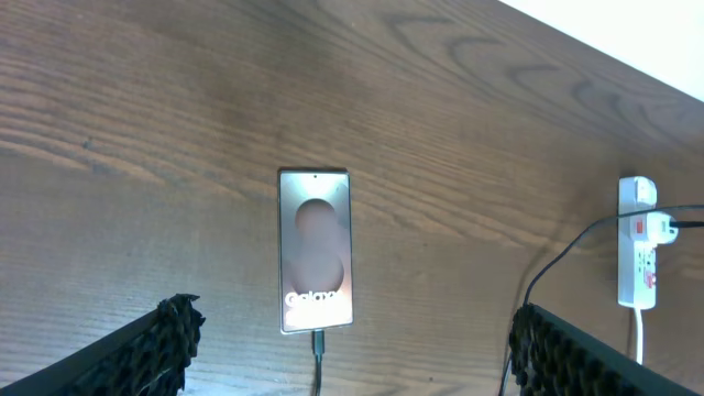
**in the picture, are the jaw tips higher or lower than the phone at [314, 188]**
The jaw tips are lower in the picture.

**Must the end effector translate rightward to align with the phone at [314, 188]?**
No.

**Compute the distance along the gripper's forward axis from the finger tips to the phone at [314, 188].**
I'd say 11 inches.

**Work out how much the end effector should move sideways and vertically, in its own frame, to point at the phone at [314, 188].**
It's 2 inches to the left and 3 inches down in the gripper's frame.

